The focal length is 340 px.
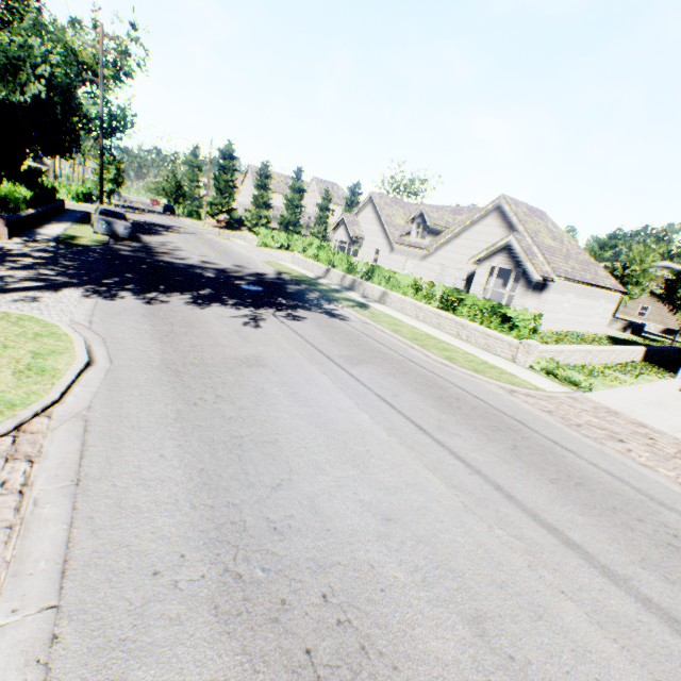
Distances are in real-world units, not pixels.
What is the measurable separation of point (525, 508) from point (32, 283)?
41.5 feet

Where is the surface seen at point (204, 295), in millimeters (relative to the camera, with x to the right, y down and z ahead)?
(-4909, -1636, 12320)

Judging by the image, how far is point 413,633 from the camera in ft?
9.55

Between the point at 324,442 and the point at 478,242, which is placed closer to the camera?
the point at 324,442

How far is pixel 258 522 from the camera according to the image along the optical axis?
364 cm

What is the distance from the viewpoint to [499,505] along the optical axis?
4.73 meters

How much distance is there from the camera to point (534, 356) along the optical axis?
12.0 metres

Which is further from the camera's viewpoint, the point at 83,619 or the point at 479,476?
the point at 479,476

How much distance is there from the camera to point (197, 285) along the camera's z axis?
13.5 meters

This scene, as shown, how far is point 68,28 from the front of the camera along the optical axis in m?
23.6

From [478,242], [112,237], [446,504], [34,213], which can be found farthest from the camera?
[478,242]

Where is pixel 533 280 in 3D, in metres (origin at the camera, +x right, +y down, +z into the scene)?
(11.53, -3.59, 20.33)

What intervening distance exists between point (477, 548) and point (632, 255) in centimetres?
4811

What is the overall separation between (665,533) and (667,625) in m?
1.91

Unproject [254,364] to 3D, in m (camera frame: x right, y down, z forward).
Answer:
(-1.90, 0.53, 7.55)

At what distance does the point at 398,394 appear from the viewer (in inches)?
299

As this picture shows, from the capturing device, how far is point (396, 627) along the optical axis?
9.62 feet

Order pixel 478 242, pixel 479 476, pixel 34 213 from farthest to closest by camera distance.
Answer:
1. pixel 478 242
2. pixel 34 213
3. pixel 479 476

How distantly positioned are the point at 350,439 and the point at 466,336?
982cm

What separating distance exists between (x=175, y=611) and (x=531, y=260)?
22.5 m

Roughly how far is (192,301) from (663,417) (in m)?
14.8

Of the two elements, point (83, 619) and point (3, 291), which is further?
point (3, 291)

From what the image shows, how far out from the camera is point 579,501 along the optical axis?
5.20 m
